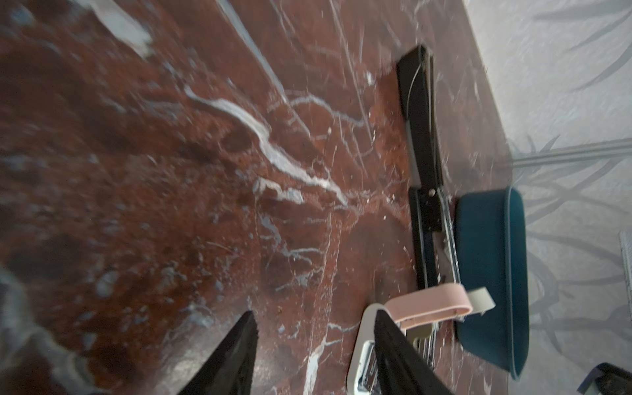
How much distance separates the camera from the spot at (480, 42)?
Looks like 20.1 inches.
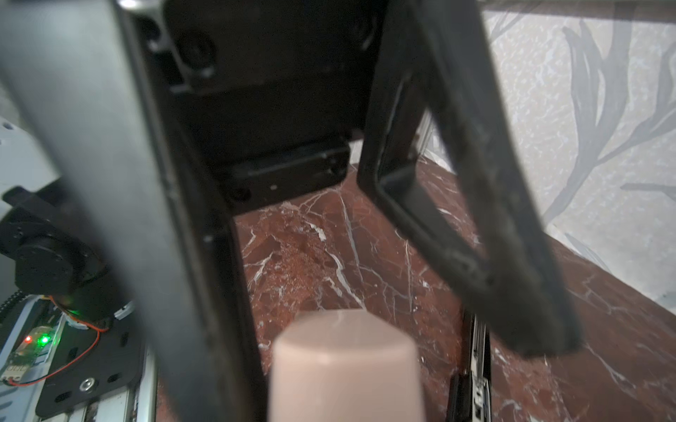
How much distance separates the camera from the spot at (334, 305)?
Looks like 12.5 inches.
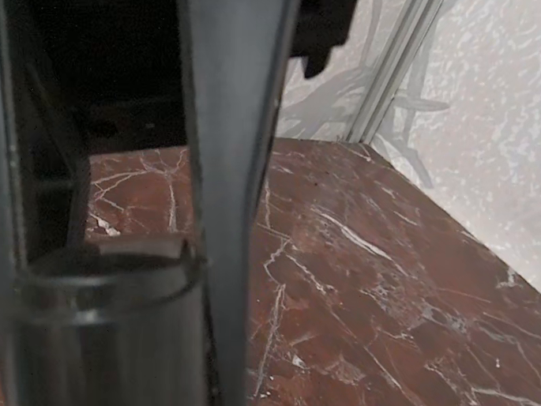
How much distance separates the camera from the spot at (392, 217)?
Looks like 27.6 inches.
